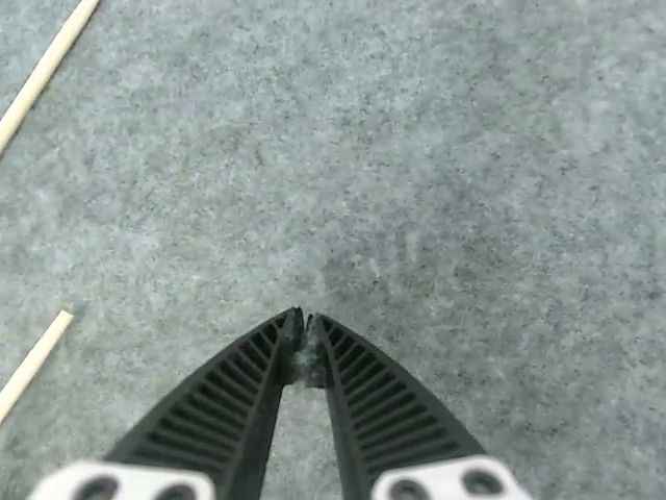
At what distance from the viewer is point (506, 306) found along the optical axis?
157 mm

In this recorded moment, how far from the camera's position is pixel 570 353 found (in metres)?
0.15

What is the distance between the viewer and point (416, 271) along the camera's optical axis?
16.2 centimetres

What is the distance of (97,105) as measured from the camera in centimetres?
19.0

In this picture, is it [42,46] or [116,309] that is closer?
[116,309]

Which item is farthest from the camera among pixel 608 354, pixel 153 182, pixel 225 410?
pixel 153 182

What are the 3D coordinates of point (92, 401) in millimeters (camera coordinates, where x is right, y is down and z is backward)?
(-88, 53, -165)

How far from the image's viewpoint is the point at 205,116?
0.602 ft

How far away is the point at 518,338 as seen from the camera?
15.5 centimetres

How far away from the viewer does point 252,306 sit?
16.6 centimetres

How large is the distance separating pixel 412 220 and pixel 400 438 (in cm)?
9.1

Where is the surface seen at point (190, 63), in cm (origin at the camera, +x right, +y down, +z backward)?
(-6.1, -7.6, -18.9)

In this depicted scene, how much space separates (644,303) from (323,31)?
0.15 metres

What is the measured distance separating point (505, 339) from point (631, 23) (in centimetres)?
12.6

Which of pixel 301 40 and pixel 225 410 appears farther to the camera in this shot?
pixel 301 40

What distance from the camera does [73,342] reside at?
170 millimetres

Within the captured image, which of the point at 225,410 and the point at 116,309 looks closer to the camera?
the point at 225,410

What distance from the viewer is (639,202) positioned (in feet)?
0.52

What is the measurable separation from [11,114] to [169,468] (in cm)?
18.4

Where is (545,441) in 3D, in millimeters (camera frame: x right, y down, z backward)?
(64, 59, -148)

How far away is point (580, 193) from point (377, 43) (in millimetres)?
93

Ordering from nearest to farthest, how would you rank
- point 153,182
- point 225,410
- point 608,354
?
point 225,410
point 608,354
point 153,182

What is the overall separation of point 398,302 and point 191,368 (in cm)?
7.5
